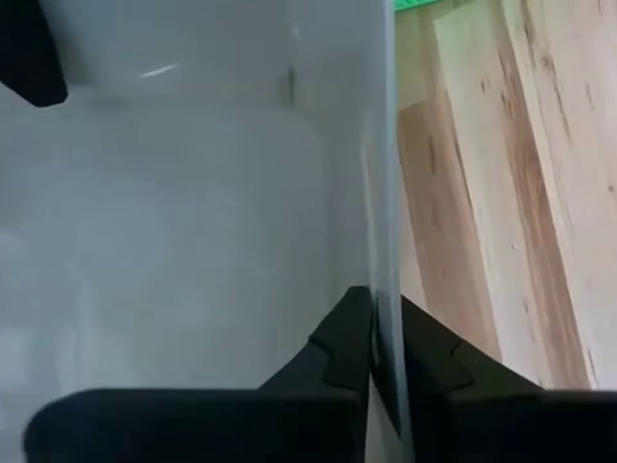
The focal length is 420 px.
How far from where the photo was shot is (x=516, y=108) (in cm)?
23.0

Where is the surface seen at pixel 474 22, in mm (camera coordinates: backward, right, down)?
(-247, 102, -128)

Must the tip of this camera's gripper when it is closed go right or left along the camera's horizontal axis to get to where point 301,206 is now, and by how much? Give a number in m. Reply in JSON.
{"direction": "left", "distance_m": 0.022}

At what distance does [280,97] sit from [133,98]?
2.55 inches

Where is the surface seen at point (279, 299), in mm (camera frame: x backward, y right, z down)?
(-179, -12, 29)

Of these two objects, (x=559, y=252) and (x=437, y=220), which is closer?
(x=559, y=252)

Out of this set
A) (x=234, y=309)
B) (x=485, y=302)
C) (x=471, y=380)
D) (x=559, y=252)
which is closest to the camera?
(x=471, y=380)

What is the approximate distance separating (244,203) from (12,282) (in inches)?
4.14

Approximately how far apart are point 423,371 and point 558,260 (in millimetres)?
191

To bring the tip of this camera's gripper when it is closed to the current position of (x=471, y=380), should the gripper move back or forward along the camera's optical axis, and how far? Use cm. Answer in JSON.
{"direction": "back", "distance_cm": 4.9}

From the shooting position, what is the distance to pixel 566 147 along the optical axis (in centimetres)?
21.2

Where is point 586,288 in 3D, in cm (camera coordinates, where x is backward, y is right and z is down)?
(-20.6, 14.6, 3.0)

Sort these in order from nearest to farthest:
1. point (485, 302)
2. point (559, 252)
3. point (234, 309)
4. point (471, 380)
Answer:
point (471, 380) < point (234, 309) < point (559, 252) < point (485, 302)

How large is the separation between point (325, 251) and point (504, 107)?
14.5cm

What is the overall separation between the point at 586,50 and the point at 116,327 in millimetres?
266

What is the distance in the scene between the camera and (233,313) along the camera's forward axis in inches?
7.09

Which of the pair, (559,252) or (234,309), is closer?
(234,309)

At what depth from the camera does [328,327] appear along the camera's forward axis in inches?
3.14

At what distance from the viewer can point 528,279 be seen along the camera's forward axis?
225 mm

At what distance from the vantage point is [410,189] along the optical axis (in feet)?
0.906

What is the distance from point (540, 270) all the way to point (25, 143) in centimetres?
26.1

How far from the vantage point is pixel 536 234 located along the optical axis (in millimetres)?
222

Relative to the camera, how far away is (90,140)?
189 mm

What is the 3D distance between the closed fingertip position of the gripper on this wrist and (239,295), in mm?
87

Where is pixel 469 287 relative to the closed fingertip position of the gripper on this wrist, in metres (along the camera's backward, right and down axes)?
(-0.140, 0.080, 0.014)

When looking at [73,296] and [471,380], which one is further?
[73,296]

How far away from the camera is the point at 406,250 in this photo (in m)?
0.278
